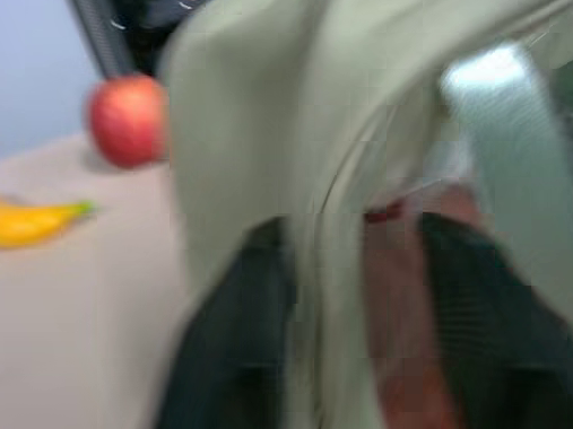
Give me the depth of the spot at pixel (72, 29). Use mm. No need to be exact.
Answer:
~743 mm
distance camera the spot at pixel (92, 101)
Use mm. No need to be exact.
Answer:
~429 mm
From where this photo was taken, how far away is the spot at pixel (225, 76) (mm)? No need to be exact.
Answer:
~122 mm
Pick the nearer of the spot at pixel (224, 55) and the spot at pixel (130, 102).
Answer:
the spot at pixel (224, 55)
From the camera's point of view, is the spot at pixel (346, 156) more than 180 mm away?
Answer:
nope
